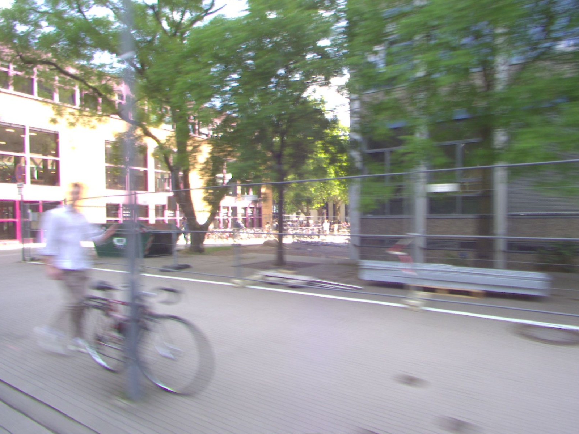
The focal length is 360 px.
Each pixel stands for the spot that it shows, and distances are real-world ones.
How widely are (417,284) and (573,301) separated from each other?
237 centimetres

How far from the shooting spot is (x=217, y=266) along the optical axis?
10.1 m

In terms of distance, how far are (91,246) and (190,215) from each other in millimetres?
13250

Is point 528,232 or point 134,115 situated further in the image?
point 528,232

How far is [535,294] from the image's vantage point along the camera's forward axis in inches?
205

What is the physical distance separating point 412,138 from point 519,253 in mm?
8588

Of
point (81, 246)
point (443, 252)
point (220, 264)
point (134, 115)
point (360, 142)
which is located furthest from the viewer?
point (443, 252)

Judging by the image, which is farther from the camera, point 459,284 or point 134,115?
point 459,284

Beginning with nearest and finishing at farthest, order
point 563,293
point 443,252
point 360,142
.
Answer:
point 563,293 → point 360,142 → point 443,252

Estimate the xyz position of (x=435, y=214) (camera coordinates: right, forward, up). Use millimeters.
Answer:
(5542, 13107, 81)

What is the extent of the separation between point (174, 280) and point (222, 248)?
39.5ft

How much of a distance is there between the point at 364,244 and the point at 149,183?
2246 cm

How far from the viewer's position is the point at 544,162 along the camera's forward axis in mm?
4860

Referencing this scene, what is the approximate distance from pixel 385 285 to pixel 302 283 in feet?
5.36

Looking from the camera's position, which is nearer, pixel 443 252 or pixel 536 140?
pixel 536 140

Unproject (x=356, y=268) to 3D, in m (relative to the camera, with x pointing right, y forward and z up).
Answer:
(1.82, 9.46, -1.33)

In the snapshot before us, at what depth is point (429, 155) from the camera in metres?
6.45

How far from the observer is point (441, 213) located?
13.0m

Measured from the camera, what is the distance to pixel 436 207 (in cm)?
1312

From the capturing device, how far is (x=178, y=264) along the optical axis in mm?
9552

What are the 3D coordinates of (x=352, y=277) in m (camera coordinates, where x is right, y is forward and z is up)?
(1.41, 7.82, -1.30)

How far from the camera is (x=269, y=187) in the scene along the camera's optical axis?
279 inches

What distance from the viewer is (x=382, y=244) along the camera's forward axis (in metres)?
14.2
